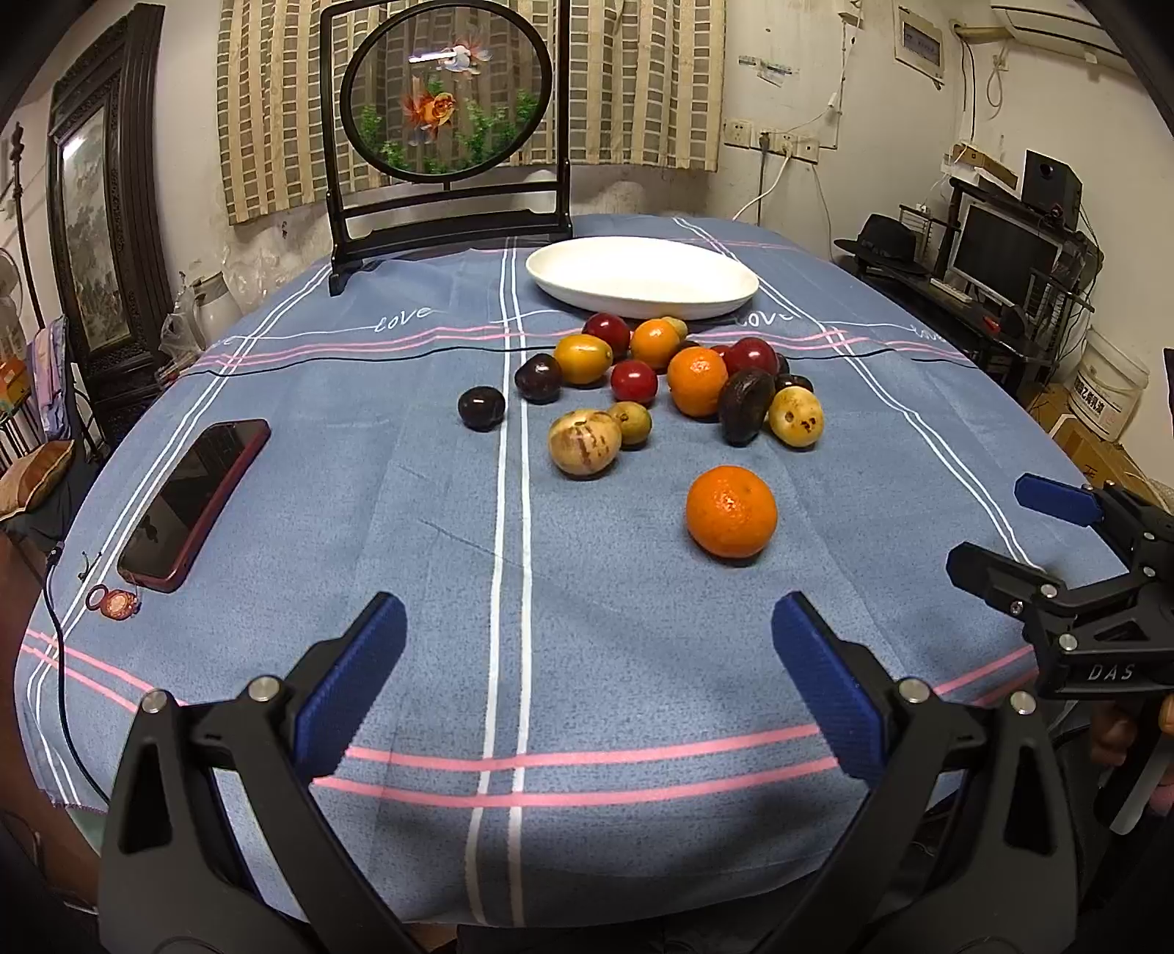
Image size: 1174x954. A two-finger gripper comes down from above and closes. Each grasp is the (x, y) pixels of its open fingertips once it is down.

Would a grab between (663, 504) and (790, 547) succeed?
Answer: Yes

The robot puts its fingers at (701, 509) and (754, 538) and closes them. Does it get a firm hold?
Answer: No

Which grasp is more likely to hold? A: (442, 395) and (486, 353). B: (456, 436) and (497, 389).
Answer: B

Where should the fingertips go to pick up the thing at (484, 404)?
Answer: [[450, 440], [502, 386]]

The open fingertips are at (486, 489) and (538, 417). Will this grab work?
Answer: No

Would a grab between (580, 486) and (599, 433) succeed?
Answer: Yes

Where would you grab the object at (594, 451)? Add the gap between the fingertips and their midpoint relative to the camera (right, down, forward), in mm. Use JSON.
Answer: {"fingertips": [[537, 461], [632, 457]], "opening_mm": 52, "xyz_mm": [-1, -4, 249]}

